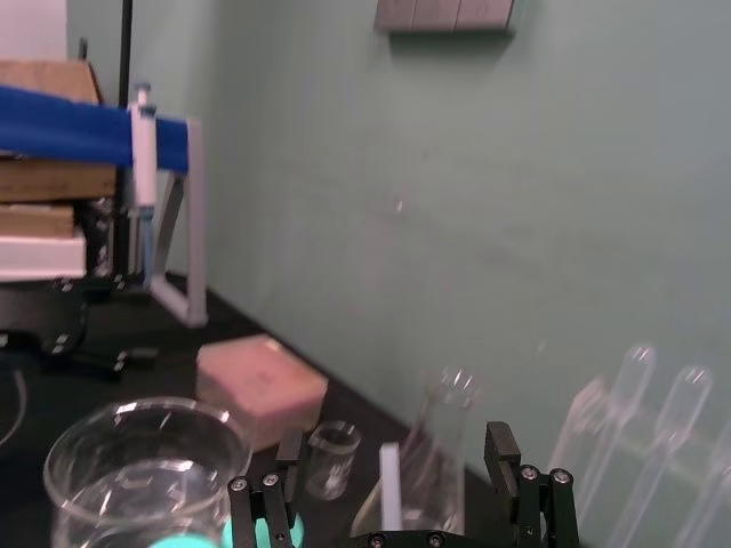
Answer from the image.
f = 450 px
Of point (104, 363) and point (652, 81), point (104, 363) is lower.
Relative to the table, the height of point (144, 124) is 0.265 m.
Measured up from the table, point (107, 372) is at 0.091 m.
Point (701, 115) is 0.409 m above the table.
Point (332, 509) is 0.000 m above the table.
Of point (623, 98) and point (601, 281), point (623, 98) is higher.
